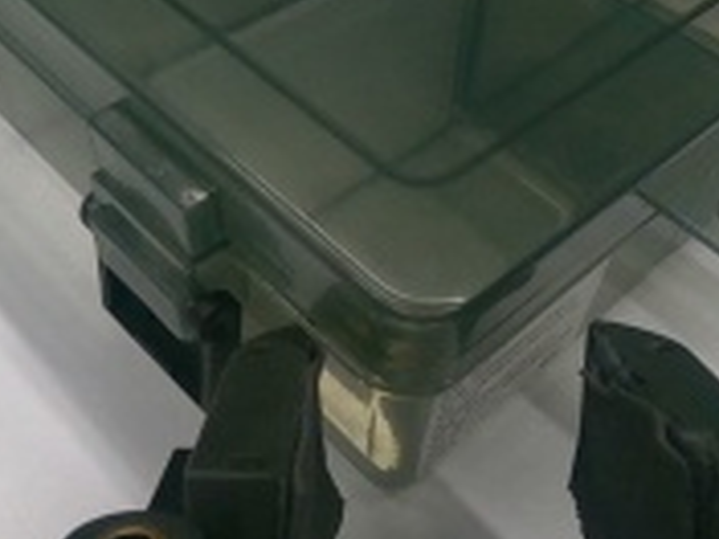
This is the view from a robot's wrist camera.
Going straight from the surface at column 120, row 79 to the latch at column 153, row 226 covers 1.8 cm.
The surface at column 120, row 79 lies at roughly 10.8 cm from the camera.
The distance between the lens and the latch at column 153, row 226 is 10.9 cm.
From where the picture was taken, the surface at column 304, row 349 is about 8.8 cm away.
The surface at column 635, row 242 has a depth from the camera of 11.8 cm.
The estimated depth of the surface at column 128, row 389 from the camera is 13.2 cm.
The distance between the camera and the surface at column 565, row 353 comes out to 13.8 cm.
